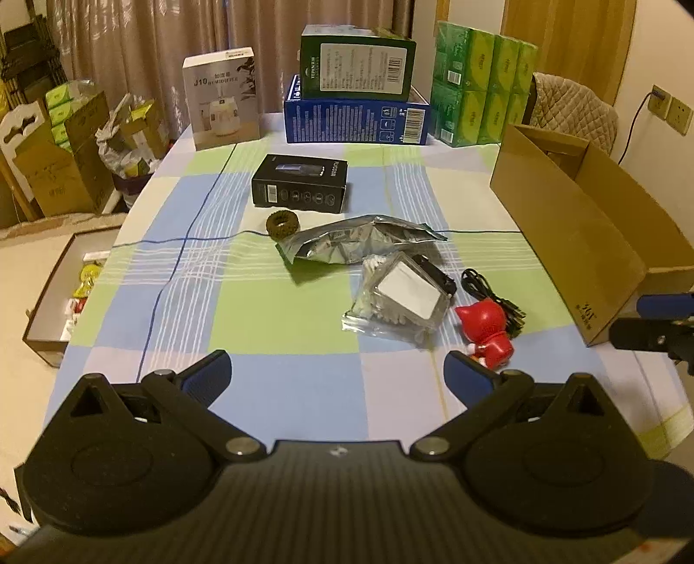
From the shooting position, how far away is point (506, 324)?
0.309 metres

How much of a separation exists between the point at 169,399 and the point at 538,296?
409 mm

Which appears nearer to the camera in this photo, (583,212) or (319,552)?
(319,552)

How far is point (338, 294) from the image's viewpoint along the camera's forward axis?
351 mm

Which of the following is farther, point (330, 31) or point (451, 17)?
point (451, 17)

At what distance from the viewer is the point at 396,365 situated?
29.4 centimetres

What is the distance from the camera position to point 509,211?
0.466 meters

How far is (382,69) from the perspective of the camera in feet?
1.604

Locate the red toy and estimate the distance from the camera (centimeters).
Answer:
(487, 332), 28.2 centimeters

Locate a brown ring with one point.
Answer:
(283, 224)

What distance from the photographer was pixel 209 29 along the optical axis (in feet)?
3.488

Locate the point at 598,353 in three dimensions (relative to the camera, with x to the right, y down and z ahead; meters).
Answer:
(0.315, 0.094, 0.293)

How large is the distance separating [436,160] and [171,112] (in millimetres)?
1418

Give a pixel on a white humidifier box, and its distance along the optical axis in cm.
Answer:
[223, 103], 51.7 cm

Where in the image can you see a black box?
[301, 185]

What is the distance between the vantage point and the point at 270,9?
1064 mm

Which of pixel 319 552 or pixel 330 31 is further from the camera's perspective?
pixel 330 31

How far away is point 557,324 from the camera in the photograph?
1.065ft

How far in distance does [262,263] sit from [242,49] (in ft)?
1.442

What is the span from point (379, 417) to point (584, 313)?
274 mm

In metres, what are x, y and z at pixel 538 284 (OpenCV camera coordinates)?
(0.262, 0.012, 0.369)
